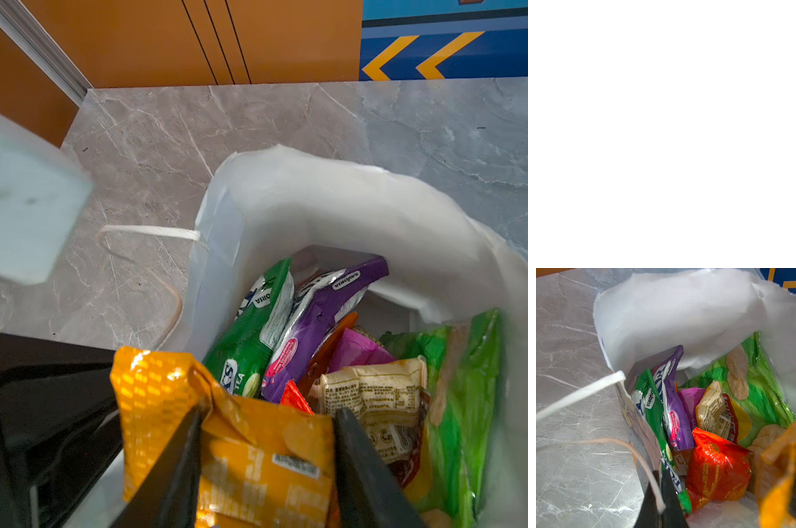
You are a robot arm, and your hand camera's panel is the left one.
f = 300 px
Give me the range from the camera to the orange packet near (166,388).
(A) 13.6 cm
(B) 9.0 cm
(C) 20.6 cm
(B) 9.0 cm

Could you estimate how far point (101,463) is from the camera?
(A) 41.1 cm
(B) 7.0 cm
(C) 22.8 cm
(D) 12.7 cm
(D) 12.7 cm

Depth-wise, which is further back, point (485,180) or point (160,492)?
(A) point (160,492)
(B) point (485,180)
(B) point (485,180)

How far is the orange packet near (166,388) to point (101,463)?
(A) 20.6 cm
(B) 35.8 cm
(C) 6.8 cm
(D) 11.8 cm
(C) 6.8 cm

